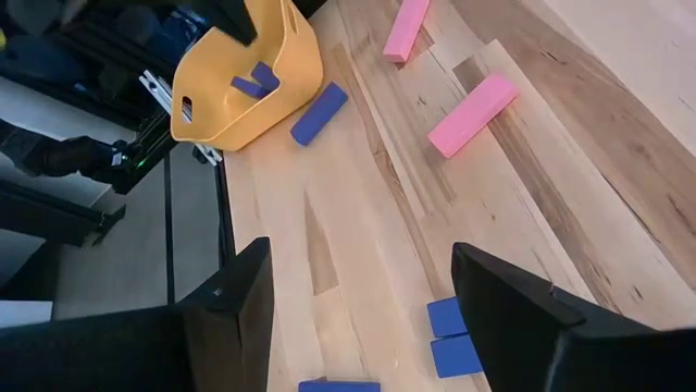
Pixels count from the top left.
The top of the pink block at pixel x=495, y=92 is 0.6 inches above the tabletop.
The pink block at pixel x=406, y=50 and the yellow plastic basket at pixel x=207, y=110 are 11.9 inches apart.
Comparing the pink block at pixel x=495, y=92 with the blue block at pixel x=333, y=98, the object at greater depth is the blue block.
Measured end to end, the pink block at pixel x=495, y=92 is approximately 3.0 inches.
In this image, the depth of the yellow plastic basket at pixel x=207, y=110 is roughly 19.8 inches.
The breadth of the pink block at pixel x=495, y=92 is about 1.0 inches.
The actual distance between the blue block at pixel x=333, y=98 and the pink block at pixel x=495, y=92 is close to 6.9 inches.
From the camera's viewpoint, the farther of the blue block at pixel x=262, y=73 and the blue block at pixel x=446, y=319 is the blue block at pixel x=262, y=73.
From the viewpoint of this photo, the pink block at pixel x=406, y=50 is 13.9 inches away.
